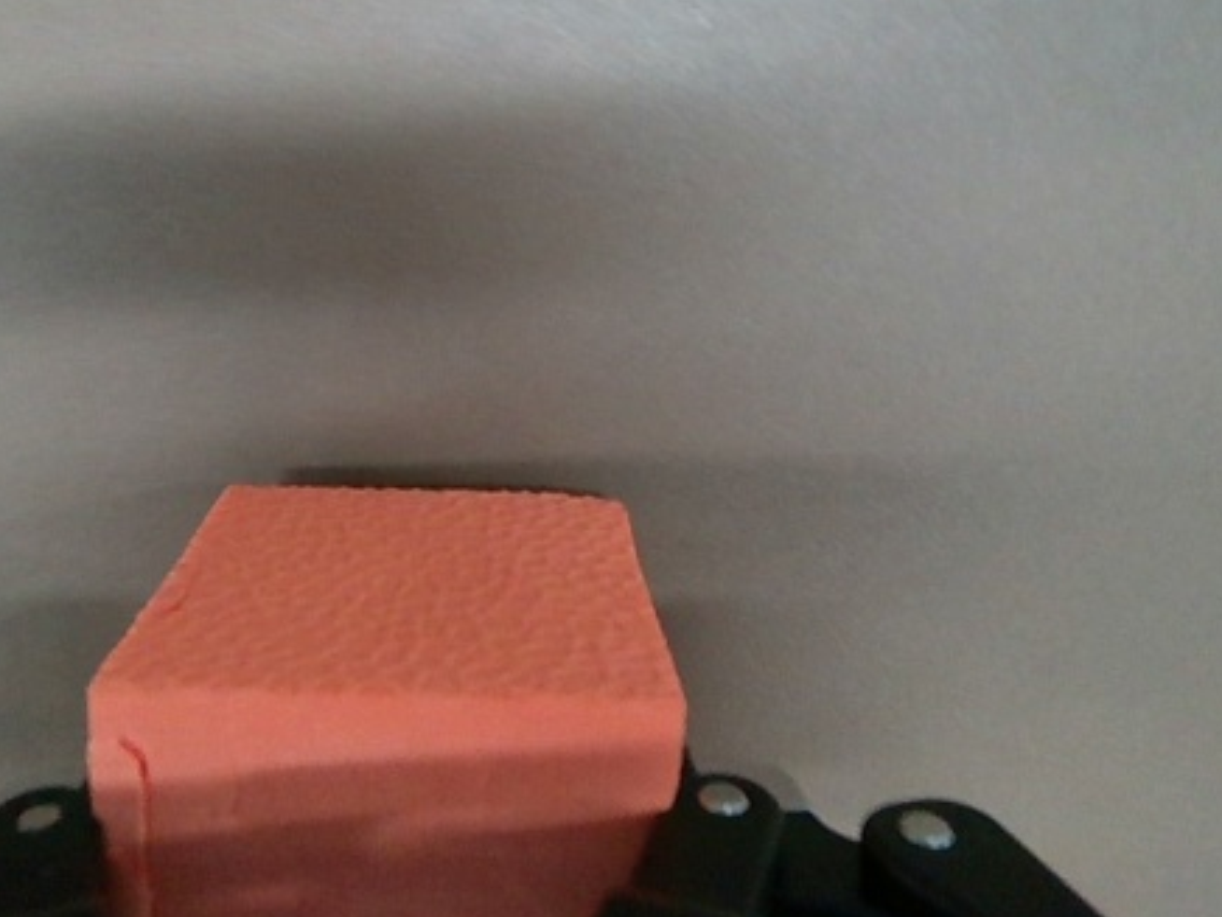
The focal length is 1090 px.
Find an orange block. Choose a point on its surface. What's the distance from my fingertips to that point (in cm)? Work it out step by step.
Where the fingertips would meet: at (412, 705), depth ~ 16.4 cm
Orange block: at (385, 724), depth ~ 10.3 cm
Ahead = object depth - fingertip depth = 10.3 - 16.4 = -6.1 cm
Right of the fingertips ~ 0.1 cm
Down from the fingertips ~ -2.0 cm
Straight-line distance = sqrt(ahead**2 + right**2 + down**2) = sqrt((-6.1)**2 + 0.1**2 + (-2.0)**2) = 6.4 cm
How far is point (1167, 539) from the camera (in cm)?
16.1
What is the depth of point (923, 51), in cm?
14.7
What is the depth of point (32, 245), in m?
0.155
